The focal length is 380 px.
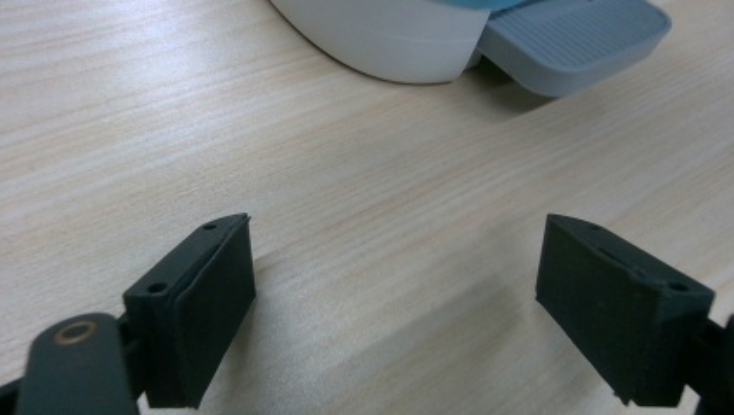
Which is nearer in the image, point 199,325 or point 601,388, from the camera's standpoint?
point 199,325

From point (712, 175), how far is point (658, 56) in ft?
0.241

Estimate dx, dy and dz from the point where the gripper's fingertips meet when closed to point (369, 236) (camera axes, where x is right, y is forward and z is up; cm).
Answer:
(-0.9, 0.3, -0.1)

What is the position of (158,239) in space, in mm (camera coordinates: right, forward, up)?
(-60, 108, -9)

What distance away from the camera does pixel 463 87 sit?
0.510 feet

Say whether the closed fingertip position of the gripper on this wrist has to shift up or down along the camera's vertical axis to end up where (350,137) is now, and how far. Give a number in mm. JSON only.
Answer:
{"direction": "up", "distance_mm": 33}

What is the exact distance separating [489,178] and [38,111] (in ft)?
0.510

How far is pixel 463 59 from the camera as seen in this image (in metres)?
0.141

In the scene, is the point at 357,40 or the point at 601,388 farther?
the point at 357,40

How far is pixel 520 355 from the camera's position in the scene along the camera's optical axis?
10.3 centimetres

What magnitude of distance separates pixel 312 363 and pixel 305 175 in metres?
0.059

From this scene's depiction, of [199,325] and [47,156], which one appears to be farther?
[47,156]

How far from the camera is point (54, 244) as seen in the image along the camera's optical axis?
10.4 centimetres

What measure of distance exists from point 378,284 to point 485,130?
0.076 meters

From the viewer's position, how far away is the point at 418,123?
0.143 m

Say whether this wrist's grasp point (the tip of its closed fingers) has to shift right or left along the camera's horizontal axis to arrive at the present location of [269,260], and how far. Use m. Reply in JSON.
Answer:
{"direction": "left", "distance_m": 0.038}

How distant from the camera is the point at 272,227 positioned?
0.375 ft

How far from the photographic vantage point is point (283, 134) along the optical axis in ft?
0.436

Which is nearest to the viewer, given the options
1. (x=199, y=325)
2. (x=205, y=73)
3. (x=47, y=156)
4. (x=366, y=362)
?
(x=199, y=325)

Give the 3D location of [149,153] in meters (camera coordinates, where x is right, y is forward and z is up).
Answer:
(-0.071, 0.122, 0.018)

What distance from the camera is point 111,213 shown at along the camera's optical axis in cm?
11.0

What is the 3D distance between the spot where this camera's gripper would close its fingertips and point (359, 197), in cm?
1.9

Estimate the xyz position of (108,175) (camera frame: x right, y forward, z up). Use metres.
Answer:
(-0.081, 0.117, 0.010)

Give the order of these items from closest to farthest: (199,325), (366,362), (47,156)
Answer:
(199,325) → (366,362) → (47,156)

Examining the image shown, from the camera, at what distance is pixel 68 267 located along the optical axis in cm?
10.1

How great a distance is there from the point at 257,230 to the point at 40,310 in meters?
0.057

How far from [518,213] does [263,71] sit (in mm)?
109
